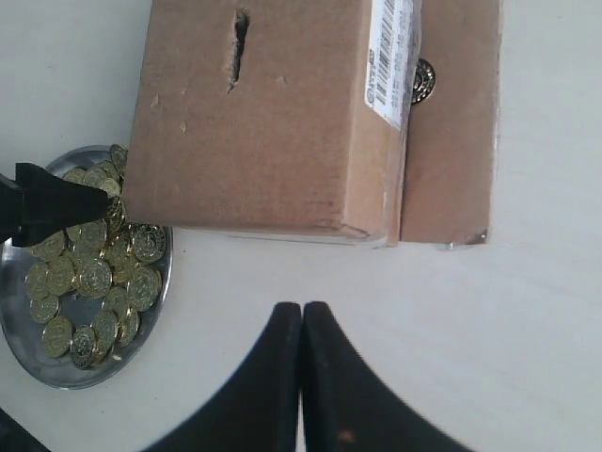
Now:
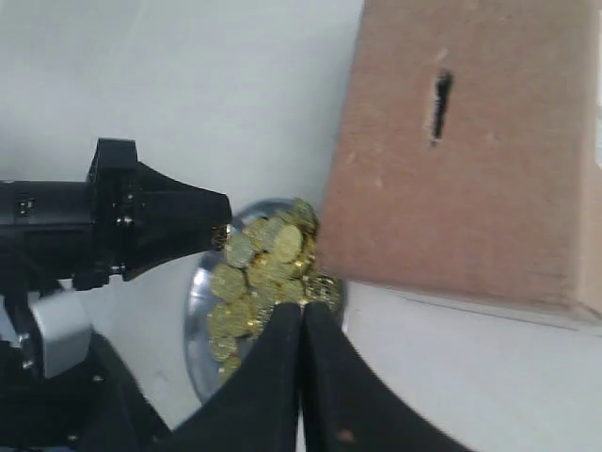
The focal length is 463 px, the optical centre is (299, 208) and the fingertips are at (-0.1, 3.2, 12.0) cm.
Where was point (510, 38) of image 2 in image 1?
out of view
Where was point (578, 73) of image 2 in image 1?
[352, 18]
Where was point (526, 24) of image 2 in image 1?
out of view
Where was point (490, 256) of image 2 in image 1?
[278, 191]
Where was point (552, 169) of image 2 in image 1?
[328, 109]
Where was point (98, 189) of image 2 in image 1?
out of view
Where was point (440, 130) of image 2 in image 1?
[239, 72]
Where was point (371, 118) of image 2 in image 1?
[173, 59]
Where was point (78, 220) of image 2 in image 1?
out of view
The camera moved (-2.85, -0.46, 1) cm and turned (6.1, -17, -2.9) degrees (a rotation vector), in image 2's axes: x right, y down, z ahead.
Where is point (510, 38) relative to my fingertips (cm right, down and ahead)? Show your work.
Same point in image 1: out of view, so can't triangulate
Depth ≈ 23.3 cm
Right of the camera = (x - centre x) × depth / focal length = (510 - 299) × 23.3 / 463 = 10.6 cm
Down from the camera = (y - centre y) × depth / focal length = (38 - 208) × 23.3 / 463 = -8.6 cm
Offset = (right, down, depth) - fingertips = (10.6, -8.6, 23.3) - (-0.1, 3.2, 12.0) = (10.7, -11.8, 11.3) cm
If I closed now, would that point be between the fingertips? no
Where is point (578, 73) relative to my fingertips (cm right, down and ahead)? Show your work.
Same point in image 1: (352, 18)
Lens distortion: small
Without the rotation = (352, 18) rotated by (-6.1, 17, 2.9) degrees = (505, 67)
Parallax in x = 505 - 578 = -73 px
Pixels from centre = 505 - 299 = 206 px
Depth = (focal length × move right - pixels from centre × move ahead) / parallax = (463 × (-2.85) - 206 × 1) / (-73) = (-1319.55 - 206) / (-73) = -1525.55 / (-73) = 20.9 cm
Right of the camera ≈ 12.4 cm
Down from the camera ≈ -6.0 cm
Offset = (right, down, depth) - fingertips = (12.4, -6.0, 20.9) - (-0.1, 3.2, 12.0) = (12.5, -9.2, 8.9) cm
If I closed now, would that point be between the fingertips? no
